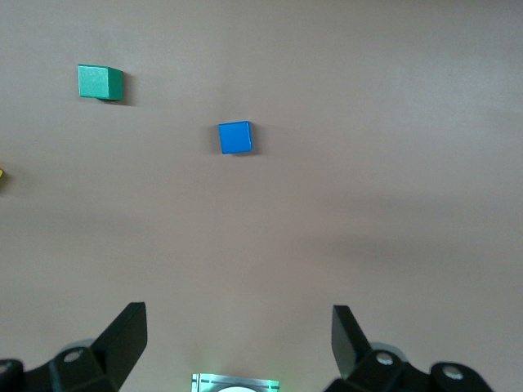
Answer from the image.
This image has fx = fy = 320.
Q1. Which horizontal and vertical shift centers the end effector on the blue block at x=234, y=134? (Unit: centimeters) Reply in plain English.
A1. Needs 3.3 centimetres to the left and 12.1 centimetres up to point at the blue block at x=234, y=134.

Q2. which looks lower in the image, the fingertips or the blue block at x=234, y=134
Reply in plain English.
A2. In the image, the fingertips appear lower than the blue block at x=234, y=134.

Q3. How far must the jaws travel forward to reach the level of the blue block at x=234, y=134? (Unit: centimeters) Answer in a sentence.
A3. I'd say 37.3 centimetres.

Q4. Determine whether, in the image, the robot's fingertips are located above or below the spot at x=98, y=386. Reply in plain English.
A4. The robot's fingertips appear above the spot at x=98, y=386 in the image.

